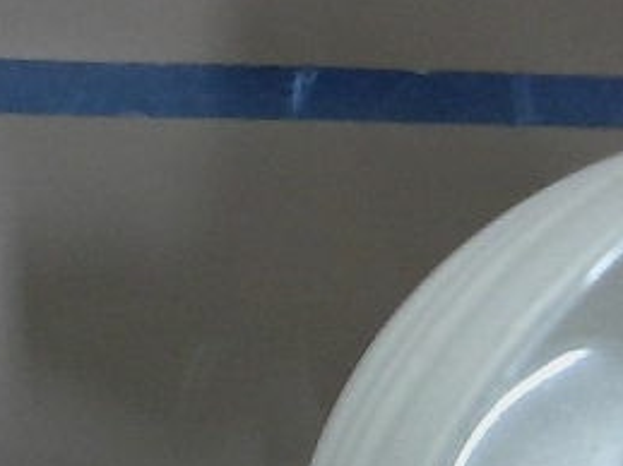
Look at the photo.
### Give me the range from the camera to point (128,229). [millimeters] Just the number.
205

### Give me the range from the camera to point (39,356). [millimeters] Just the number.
205

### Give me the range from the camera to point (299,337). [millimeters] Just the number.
213

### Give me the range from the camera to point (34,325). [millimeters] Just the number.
204

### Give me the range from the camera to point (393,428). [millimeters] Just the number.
148

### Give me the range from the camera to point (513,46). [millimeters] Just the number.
212

